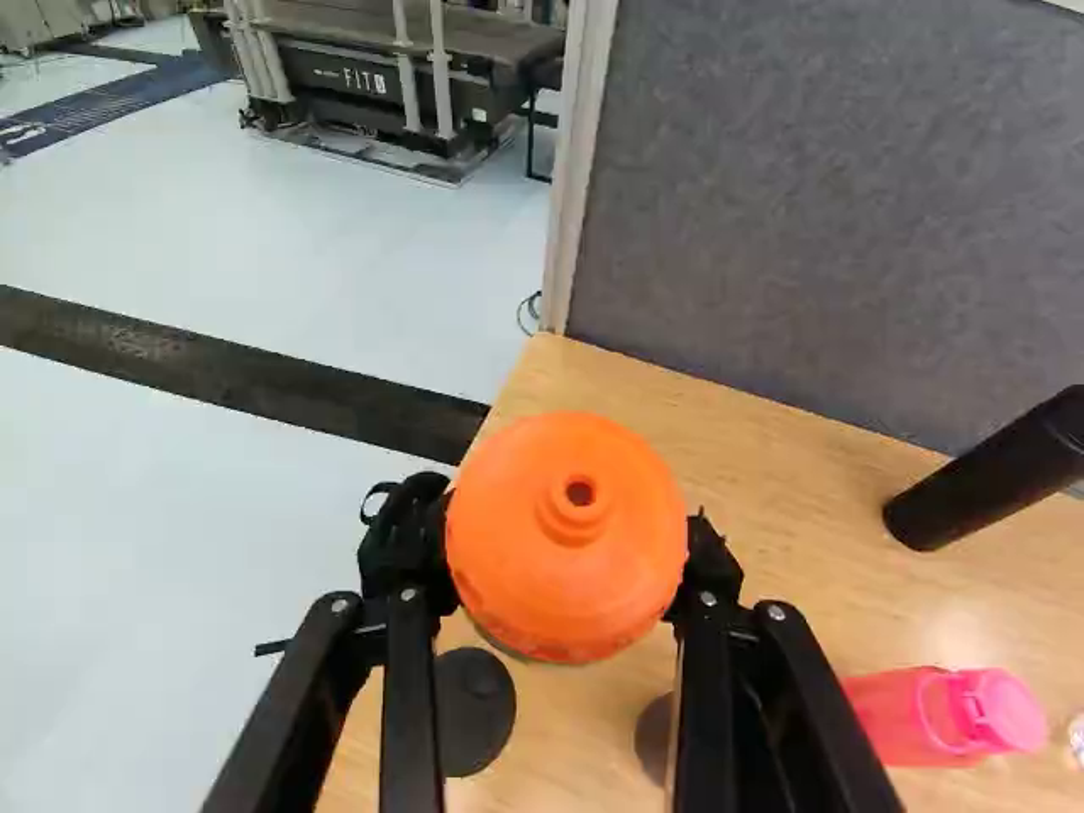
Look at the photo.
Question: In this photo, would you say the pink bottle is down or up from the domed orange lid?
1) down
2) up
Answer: 1)

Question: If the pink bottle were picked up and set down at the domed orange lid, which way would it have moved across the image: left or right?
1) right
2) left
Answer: 2)

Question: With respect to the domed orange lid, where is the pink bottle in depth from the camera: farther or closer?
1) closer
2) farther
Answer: 2)

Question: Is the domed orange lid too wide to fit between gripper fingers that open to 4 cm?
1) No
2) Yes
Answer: 2)

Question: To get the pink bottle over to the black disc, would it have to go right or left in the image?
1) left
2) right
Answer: 1)

